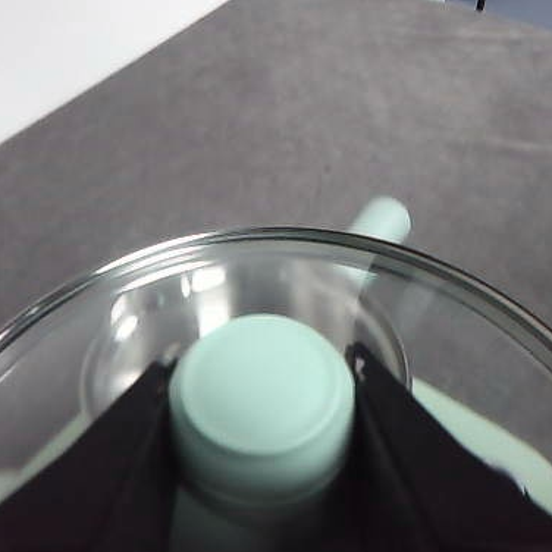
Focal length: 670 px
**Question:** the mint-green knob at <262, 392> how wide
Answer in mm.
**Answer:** 27 mm

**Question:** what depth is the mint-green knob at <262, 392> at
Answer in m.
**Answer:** 0.103 m

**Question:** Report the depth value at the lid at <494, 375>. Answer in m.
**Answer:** 0.166 m

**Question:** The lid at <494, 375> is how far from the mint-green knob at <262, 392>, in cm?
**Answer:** 8.6 cm

